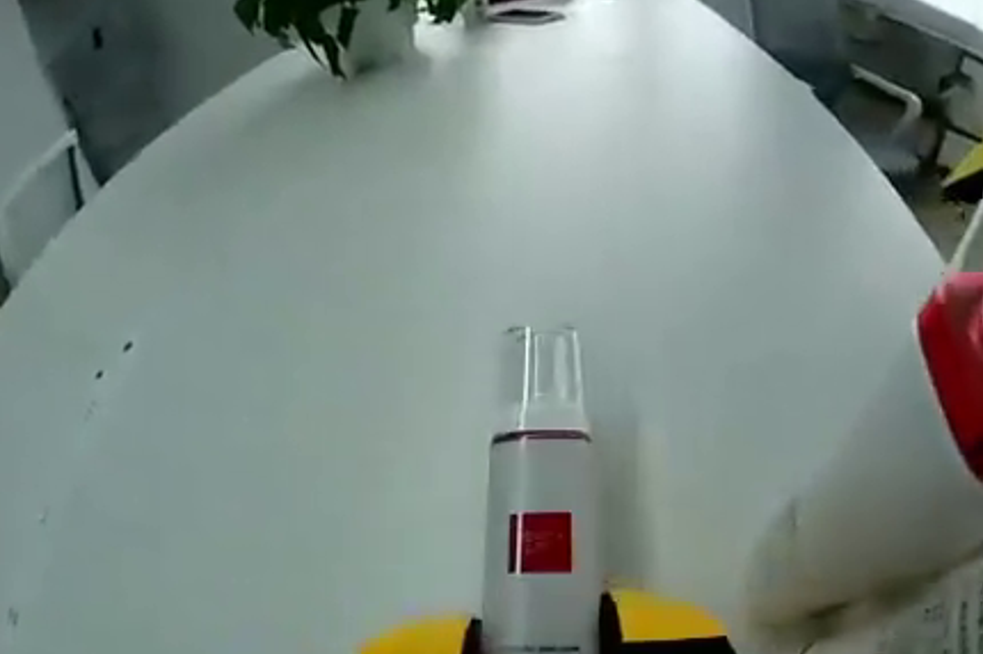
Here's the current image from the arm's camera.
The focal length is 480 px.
**Question:** Is it the red square label near (540,565) or the white table near (348,291) that's closer to the camera?
**Answer:** the red square label

**Question:** Quick check: width of the red square label near (540,565)?
**Answer:** 1.4 centimeters

